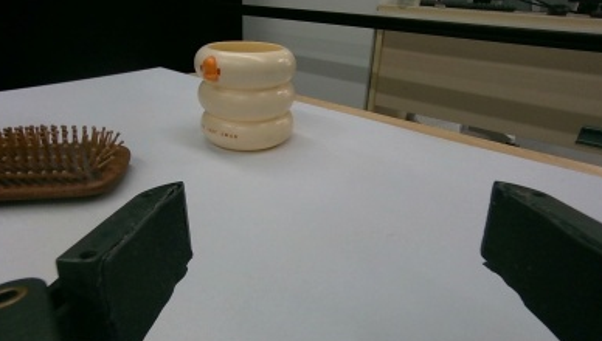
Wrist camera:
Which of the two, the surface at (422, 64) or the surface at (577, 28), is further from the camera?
The surface at (422, 64).
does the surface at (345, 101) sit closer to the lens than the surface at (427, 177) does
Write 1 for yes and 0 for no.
0
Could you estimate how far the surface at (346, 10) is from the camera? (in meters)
Approx. 1.41 m.
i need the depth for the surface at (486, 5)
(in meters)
Approx. 1.41 m.
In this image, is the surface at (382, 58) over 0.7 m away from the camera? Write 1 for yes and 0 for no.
1
